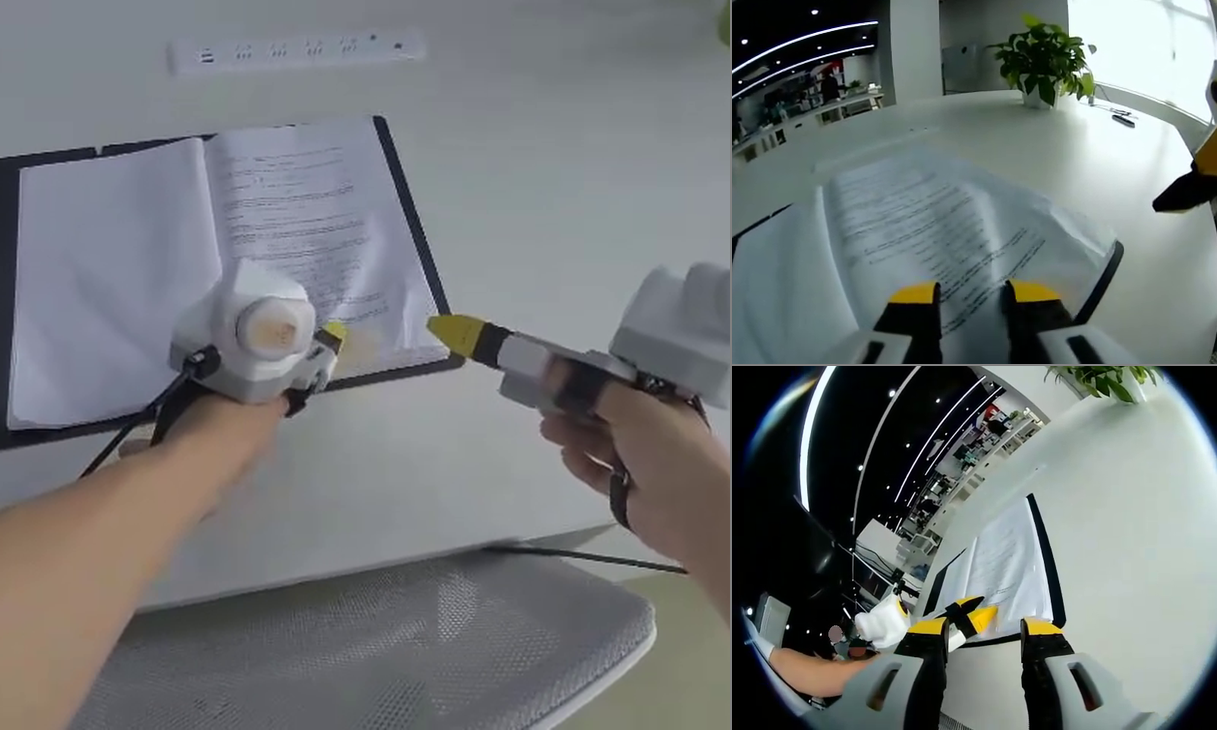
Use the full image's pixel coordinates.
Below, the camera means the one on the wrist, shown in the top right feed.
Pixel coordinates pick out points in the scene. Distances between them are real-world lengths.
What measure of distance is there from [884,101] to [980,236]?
3.112 m

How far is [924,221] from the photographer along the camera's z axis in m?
0.172

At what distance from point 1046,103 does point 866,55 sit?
6913mm

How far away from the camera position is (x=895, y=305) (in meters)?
0.076

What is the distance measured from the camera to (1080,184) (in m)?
0.236

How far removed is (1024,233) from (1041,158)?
17.9 cm

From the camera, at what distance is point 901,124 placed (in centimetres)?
52.3

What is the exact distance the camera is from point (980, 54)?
2701 mm

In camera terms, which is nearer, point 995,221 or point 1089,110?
point 995,221

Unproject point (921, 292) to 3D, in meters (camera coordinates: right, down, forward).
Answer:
(-0.027, 0.056, 0.091)

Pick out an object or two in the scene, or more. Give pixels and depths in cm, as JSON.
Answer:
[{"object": "printed page", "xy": [941, 210], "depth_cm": 18.6}, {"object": "potted plant", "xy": [1042, 55], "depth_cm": 55.2}]

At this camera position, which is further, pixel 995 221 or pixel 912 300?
pixel 995 221

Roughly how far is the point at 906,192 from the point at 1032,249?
0.468 feet

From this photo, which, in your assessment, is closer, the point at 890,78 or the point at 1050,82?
the point at 1050,82

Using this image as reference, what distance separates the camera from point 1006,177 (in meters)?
0.252

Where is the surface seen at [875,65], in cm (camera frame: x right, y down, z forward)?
(-328.1, -396.3, 546.0)

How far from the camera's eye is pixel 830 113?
10.493 feet

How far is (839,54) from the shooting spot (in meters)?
4.337
